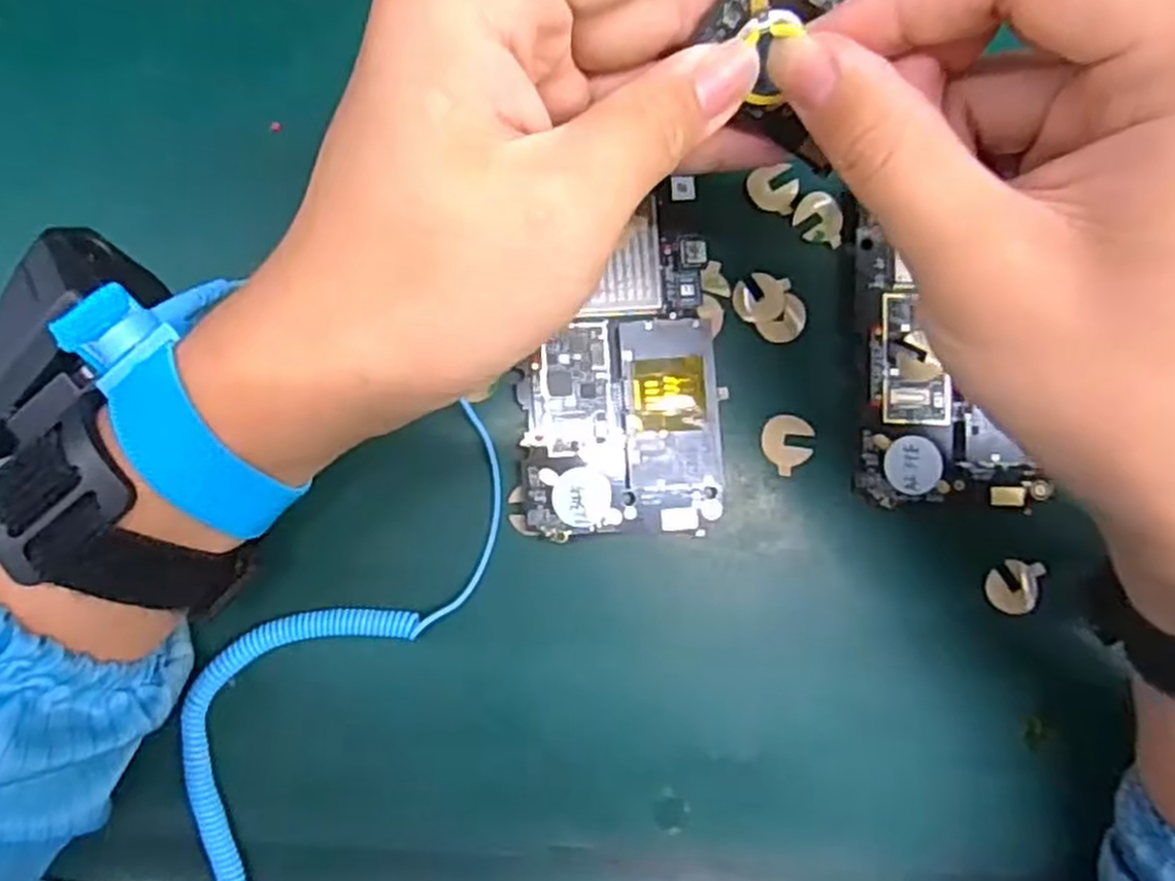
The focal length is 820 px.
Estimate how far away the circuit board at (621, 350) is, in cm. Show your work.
Endpoints: (679, 178), (696, 536)
Real size ≈ 12.2 cm
Apparent size = √((696 − 679)² + (536 − 178)²) = 358 px
Distance = focal length × real size ÷ apparent size = 820 × 12.2 ÷ 358 = 27.9 cm
